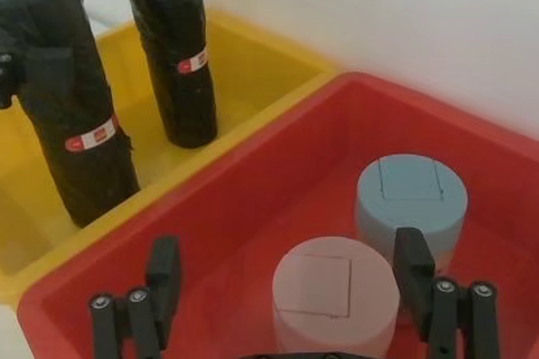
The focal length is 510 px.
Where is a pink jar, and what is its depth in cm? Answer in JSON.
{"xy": [331, 294], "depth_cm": 19.5}
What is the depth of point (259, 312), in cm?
28.3
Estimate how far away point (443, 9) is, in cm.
29.2
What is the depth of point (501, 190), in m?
0.29
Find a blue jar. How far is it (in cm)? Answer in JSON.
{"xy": [410, 200], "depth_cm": 23.1}
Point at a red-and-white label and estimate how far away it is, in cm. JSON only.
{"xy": [94, 135], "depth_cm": 28.4}
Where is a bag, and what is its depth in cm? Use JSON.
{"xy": [70, 103], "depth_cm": 26.4}
